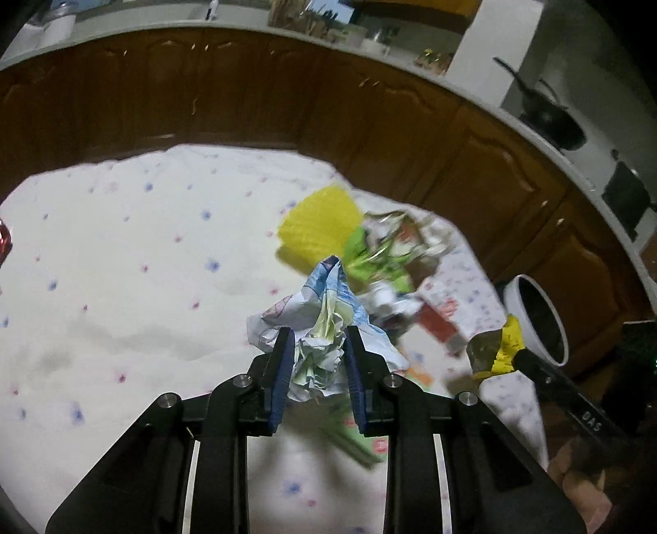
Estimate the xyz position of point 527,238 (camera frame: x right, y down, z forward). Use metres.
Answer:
(0.624, -0.099, 0.557)

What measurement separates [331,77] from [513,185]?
1.088 metres

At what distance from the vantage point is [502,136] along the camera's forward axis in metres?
0.538

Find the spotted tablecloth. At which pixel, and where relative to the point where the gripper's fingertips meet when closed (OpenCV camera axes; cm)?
(123, 267), offset (-18.3, -3.8, 5.8)

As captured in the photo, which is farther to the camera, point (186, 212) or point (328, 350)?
point (186, 212)

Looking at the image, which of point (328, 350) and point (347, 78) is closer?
point (328, 350)

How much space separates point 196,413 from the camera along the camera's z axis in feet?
0.205

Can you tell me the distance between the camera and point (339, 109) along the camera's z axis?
1119mm

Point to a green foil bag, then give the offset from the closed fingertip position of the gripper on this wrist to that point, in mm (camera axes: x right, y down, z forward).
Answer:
[370,263], offset (43, -41, 74)

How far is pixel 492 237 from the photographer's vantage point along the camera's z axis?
0.666 m

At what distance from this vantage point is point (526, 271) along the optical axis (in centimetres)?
58.0

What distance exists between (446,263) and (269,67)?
133.3 cm

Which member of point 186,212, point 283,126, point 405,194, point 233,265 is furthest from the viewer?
point 283,126

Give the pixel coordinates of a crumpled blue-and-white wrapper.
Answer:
[325, 329]

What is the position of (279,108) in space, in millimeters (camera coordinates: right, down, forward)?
(-223, -945, 1244)

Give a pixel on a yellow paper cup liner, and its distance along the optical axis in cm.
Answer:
(320, 226), 23.2 cm

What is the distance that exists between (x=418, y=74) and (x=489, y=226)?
62.8 cm

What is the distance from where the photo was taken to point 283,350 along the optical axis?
94 mm

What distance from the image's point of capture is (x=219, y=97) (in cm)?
102.6

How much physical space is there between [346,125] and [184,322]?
1226 millimetres

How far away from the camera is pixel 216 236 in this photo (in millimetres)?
248
